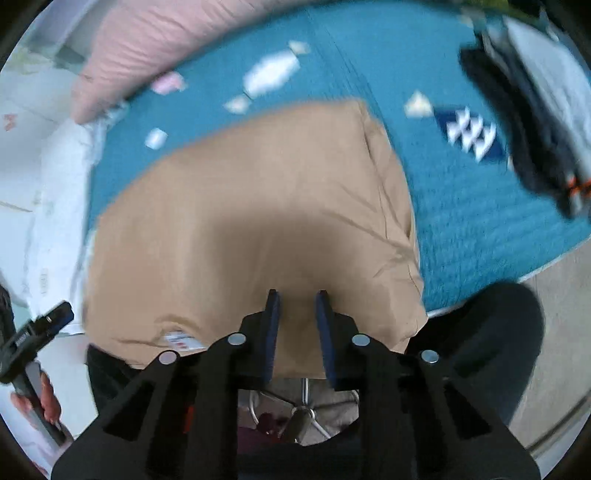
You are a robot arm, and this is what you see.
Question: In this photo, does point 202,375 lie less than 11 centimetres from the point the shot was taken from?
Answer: Yes

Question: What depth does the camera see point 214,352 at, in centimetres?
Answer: About 7.1 centimetres.

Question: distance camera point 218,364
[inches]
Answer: Somewhere near 2.6 inches.

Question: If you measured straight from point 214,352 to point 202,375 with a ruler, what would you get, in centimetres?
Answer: Around 1.2 centimetres, point to point.

